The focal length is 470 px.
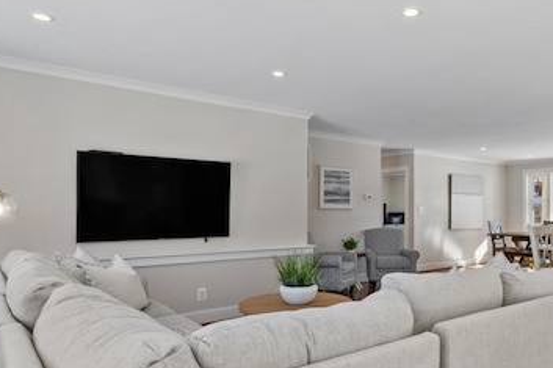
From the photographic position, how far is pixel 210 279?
186 inches

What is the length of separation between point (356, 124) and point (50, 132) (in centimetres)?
330

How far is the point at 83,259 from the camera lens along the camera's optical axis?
3418 mm

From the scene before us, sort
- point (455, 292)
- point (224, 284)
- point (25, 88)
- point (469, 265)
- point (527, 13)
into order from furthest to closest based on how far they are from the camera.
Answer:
1. point (469, 265)
2. point (224, 284)
3. point (25, 88)
4. point (527, 13)
5. point (455, 292)

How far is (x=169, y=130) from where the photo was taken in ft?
15.0

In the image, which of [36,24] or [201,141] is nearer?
[36,24]

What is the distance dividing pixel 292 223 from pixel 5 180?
8.51 ft

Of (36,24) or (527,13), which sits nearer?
(527,13)

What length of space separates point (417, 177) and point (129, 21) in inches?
242

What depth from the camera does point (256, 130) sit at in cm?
503

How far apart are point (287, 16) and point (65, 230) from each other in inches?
102

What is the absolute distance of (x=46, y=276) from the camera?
1857mm

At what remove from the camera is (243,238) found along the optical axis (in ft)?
16.2

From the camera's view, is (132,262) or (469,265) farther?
(469,265)

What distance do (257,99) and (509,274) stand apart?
344 cm

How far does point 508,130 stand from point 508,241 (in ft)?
15.6

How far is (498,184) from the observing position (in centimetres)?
954

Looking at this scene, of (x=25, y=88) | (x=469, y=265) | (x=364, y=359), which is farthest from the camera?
(x=469, y=265)

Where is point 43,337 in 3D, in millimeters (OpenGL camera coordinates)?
(-593, -403, -1302)

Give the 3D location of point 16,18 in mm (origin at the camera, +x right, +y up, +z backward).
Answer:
(-1506, 972, -3145)

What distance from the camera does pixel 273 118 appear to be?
16.9ft

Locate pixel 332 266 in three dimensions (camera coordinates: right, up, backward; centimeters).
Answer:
(67, -96, -530)

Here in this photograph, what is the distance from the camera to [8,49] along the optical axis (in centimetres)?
374
